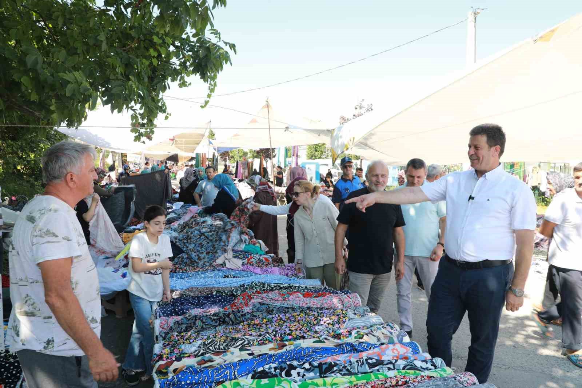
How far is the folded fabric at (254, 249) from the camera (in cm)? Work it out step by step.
Edge pixels: (243, 249), (265, 252)
Real span ~ 34.0 cm
Span in pixels = sqrt((265 - 243)**2 + (252 - 249)**2) = 22 px
Focal length ~ 380 px
Depth = focal length * real span / span in pixels = 380 * 34.0 / 22 = 587.3 cm
